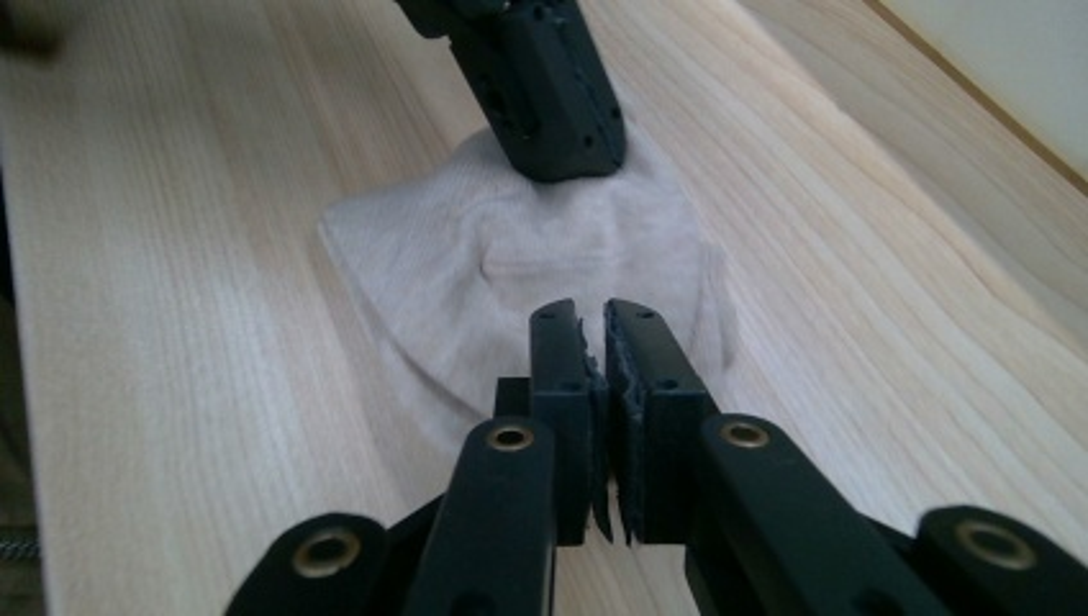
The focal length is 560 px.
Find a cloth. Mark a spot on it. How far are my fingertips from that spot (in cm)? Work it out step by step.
Where the fingertips would meet: pixel (587, 340), depth ~ 11.2 cm
Cloth: pixel (470, 245), depth ~ 11.2 cm
Ahead = object depth - fingertip depth = 11.2 - 11.2 = 0.0 cm
Right of the fingertips ~ -2.3 cm
Down from the fingertips ~ -1.9 cm
Total distance = sqrt(ahead**2 + right**2 + down**2) = sqrt(0.0**2 + (-2.3)**2 + (-1.9)**2) = 3.0 cm
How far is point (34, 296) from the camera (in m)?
0.140
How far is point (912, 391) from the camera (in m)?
0.134
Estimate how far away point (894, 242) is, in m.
0.153
